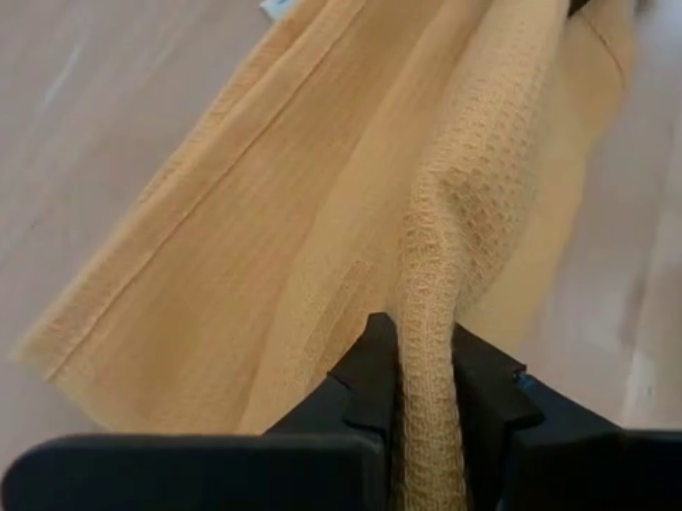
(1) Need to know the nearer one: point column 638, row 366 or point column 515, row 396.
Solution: It's point column 515, row 396.
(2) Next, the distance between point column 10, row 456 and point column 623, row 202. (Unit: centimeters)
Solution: I get 29.8 cm.
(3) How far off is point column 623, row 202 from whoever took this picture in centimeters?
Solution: Approximately 25.5 cm.
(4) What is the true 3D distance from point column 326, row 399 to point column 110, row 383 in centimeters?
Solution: Just about 10.7 cm.
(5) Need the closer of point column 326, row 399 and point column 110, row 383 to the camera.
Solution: Point column 326, row 399.
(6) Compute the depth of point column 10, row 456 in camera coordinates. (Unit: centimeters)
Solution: 13.6 cm.
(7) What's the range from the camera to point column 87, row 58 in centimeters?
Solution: Depth: 17.1 cm.
